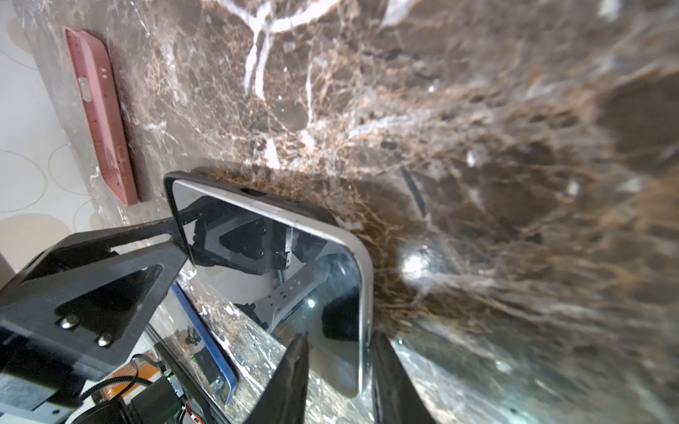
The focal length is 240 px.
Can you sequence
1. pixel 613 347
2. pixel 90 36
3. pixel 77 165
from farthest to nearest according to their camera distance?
pixel 77 165, pixel 90 36, pixel 613 347

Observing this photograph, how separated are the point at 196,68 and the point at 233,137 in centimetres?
4.1

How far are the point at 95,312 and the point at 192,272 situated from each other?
8.0 centimetres

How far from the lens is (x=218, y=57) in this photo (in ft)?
0.37

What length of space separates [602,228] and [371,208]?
58 mm

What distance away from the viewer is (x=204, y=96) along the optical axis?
129 millimetres

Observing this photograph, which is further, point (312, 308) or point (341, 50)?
point (312, 308)

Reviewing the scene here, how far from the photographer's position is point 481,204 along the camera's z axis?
0.07 metres

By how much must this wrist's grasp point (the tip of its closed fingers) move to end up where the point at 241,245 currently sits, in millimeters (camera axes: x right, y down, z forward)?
(-48, -34, 25)

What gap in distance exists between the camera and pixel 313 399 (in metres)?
0.16

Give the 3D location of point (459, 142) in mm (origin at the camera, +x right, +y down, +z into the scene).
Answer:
(32, -17, 64)

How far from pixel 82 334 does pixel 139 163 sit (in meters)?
0.15

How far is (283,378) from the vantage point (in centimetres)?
6.9

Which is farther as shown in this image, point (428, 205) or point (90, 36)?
point (90, 36)

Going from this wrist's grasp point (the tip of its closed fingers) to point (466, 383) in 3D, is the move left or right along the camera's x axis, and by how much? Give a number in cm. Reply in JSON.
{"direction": "right", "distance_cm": 4.6}

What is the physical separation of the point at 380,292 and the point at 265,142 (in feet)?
0.26

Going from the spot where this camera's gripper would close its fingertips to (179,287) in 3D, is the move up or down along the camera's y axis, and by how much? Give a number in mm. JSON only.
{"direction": "down", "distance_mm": 31}

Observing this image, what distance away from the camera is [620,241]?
0.05 meters

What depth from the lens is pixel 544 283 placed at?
0.203 ft

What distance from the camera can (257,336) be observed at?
0.18 m

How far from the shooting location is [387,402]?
0.207 feet

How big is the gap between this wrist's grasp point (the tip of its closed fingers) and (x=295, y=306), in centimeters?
2.4

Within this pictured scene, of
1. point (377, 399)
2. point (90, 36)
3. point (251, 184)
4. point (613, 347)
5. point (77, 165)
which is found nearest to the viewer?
point (613, 347)

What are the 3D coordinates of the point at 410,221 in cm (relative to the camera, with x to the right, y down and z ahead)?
(2.3, 0.4, 7.9)

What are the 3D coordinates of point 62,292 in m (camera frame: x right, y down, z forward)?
(-0.147, 0.041, 0.126)

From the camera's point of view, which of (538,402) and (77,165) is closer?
(538,402)

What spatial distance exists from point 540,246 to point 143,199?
33.1cm
